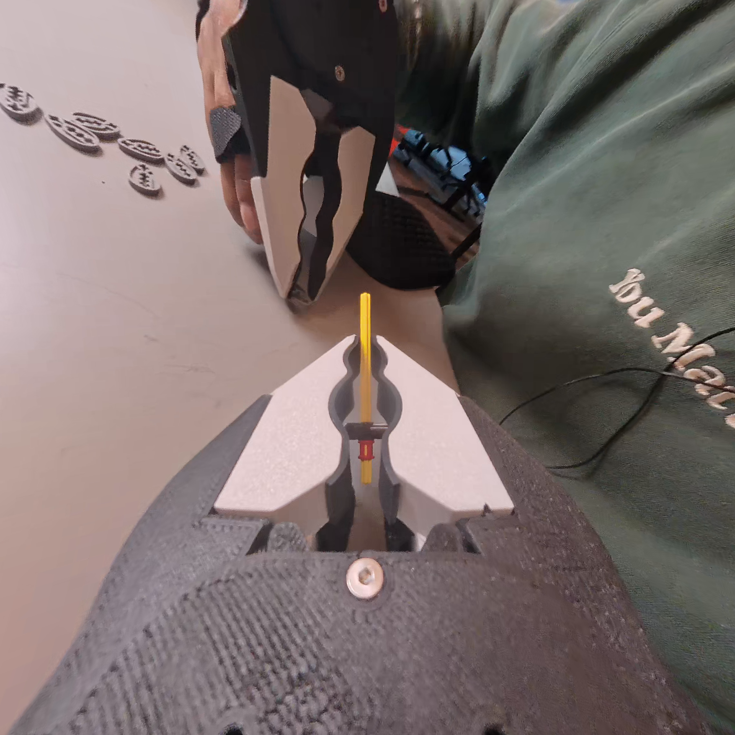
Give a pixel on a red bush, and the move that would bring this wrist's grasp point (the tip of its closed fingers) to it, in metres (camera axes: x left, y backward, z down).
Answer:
[366,449], offset (0.001, 0.019, 0.050)

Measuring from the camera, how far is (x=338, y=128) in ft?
0.570

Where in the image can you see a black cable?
(642,408)

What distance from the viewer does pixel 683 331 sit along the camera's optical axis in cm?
17.0

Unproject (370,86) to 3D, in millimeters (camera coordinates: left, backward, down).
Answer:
(-2, -164, -150)

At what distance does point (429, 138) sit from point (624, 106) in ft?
0.673

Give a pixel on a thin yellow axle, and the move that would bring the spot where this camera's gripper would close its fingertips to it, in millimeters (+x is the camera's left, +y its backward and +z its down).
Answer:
(365,314), offset (1, 7, -11)

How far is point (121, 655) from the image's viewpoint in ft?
0.138

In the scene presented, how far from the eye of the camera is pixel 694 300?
171 mm

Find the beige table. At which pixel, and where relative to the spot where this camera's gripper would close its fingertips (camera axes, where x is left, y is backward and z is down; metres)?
(119, 338), offset (0.108, 0.018, 0.002)

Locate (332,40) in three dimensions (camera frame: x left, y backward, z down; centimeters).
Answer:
(1.7, -14.4, -15.3)

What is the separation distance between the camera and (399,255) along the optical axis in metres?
0.298

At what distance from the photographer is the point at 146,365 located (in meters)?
0.135

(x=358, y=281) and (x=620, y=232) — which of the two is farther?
(x=358, y=281)

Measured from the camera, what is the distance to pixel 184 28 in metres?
0.315

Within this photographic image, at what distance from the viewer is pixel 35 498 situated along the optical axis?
9.7 centimetres

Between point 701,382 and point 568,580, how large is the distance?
0.163 metres

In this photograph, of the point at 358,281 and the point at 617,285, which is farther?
the point at 358,281

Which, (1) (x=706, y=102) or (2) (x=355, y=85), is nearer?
(2) (x=355, y=85)

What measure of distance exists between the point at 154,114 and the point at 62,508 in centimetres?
26.3
